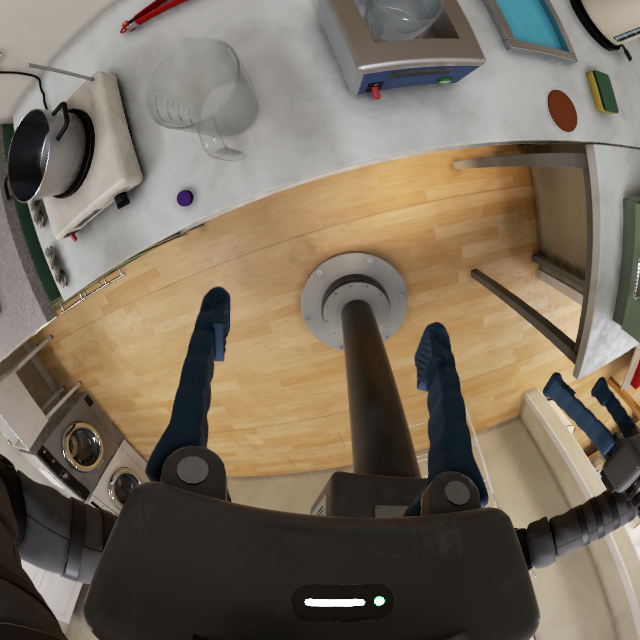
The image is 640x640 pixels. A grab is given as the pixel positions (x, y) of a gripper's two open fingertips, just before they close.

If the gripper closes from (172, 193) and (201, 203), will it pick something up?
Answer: Yes

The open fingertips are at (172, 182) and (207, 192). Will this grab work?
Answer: No

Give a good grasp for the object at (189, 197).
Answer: [[185, 183], [187, 212]]

